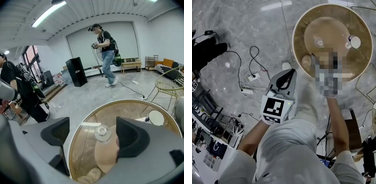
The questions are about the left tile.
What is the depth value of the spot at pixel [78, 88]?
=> About 201.0 centimetres.
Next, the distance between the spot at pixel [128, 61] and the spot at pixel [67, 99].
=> About 333.7 centimetres.
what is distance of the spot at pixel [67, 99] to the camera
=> About 151.1 centimetres.
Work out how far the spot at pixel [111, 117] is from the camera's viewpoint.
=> About 37.8 centimetres.
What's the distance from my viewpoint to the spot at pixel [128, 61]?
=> About 237.9 centimetres.
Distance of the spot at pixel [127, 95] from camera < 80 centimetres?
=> No.
